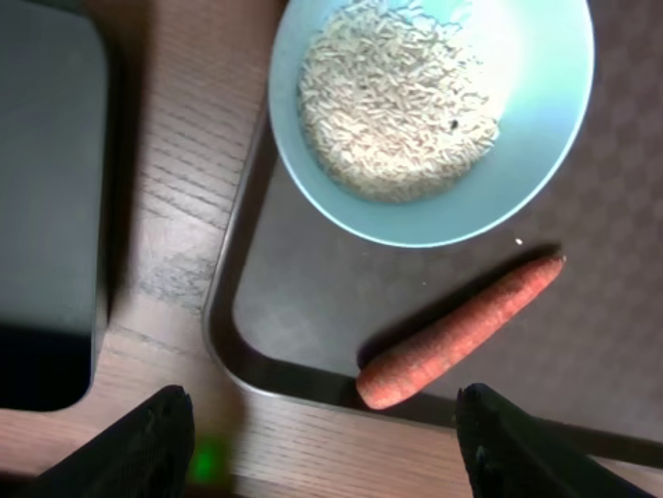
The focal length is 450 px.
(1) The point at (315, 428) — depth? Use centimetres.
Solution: 28.9
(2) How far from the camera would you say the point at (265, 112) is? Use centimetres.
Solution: 20.4
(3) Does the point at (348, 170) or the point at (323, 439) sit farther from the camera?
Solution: point at (323, 439)
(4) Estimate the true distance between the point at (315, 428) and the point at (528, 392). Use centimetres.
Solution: 14.0
